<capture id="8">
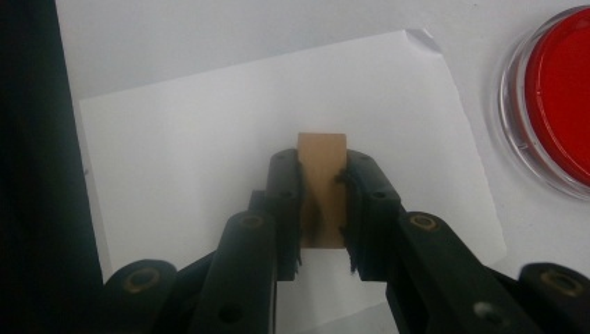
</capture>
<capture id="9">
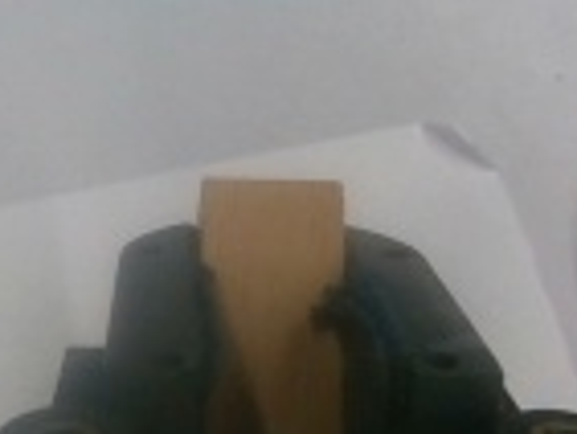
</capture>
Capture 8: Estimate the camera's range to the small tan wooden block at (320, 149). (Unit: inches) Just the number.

3.7

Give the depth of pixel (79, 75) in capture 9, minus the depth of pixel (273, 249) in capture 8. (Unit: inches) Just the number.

4.6

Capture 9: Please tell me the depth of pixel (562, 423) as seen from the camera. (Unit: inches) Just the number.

3.0

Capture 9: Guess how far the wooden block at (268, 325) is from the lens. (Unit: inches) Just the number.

3.7

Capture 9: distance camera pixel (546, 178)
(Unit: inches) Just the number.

7.7

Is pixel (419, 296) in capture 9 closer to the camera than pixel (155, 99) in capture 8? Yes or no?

yes

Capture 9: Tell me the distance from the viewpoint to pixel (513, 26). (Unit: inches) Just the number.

8.1

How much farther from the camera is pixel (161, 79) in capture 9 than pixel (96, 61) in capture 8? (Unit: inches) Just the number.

2.7

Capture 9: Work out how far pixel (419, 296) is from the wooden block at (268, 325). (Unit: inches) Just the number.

0.6

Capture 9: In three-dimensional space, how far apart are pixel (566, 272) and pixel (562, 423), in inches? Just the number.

4.6

